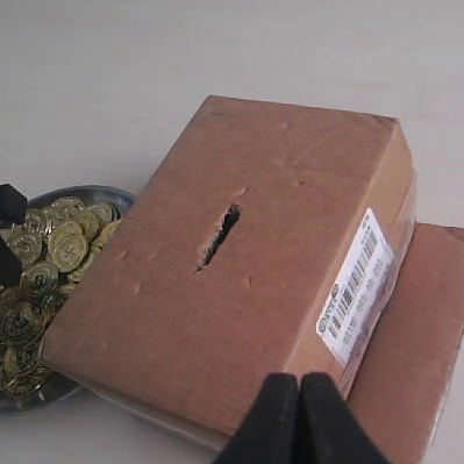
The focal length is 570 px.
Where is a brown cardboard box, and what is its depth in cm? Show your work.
Pixel: (249, 256)
Edges: (166, 424), (323, 110)
Span in the image = √((323 - 166)² + (424 - 110)²) = 351 px
True span ≈ 19.4 cm
Distance = focal length · true span / span in the image = 570 · 19.4 / 351 = 31.5 cm
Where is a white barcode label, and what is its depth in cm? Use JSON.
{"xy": [361, 278], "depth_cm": 30.5}
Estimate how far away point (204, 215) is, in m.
0.317
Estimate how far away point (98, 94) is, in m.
0.594
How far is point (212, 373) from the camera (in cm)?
26.2
